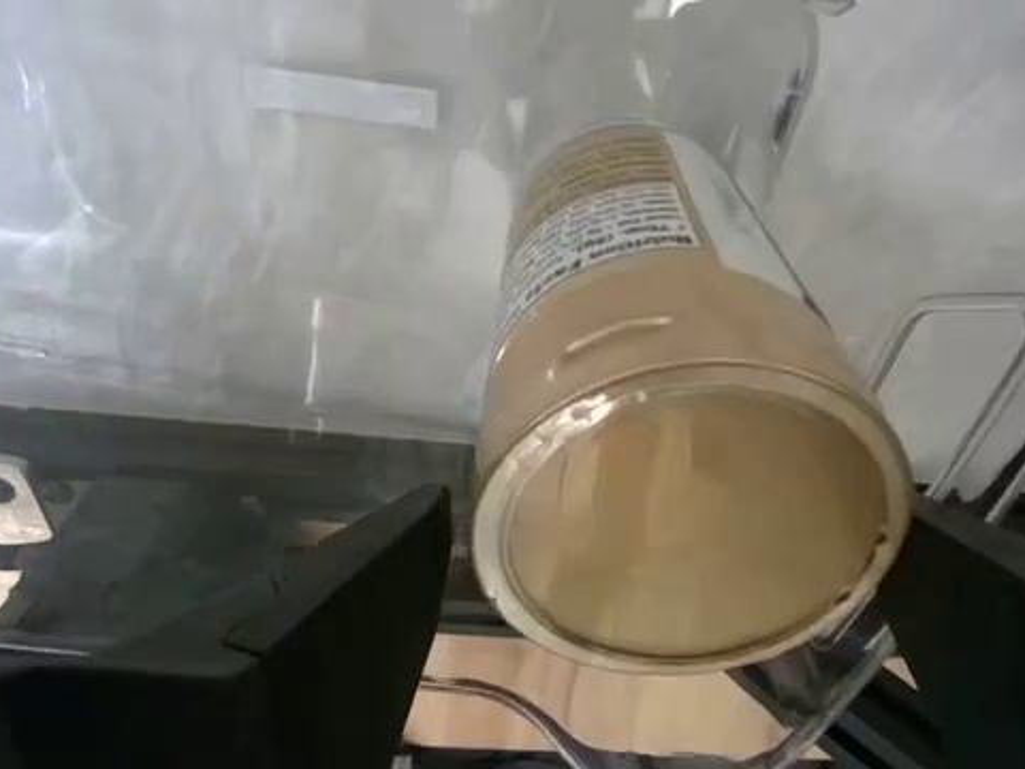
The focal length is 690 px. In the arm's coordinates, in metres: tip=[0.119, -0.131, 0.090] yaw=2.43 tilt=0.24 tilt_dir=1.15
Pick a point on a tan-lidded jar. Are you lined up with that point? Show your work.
Tan-lidded jar: pixel (699, 498)
Spot straight below the gripper: (661, 512)
Offset right in the picture ≈ 0.004 m
Offset up in the picture ≈ 0.007 m
Picture right, in the arm's axes = (cos(yaw), sin(yaw)) = (cos(2.43), sin(2.43)) = (-0.757, 0.653)
Picture up, in the arm's axes = (-sin(yaw), cos(yaw)) = (-0.653, -0.757)
Move = offset right × picture right + offset up × picture up = 0.004 × (-0.757, 0.653) + 0.007 × (-0.653, -0.757) = (-0.008, -0.003) m
New position = tip + move = (0.119, -0.131) + (-0.008, -0.003) = (0.111, -0.134) m
Distance to move = √((-0.008)² + (-0.003)²) = 0.009 m
Lined up (within 0.02 m)? 0.009 < 0.02, so yes
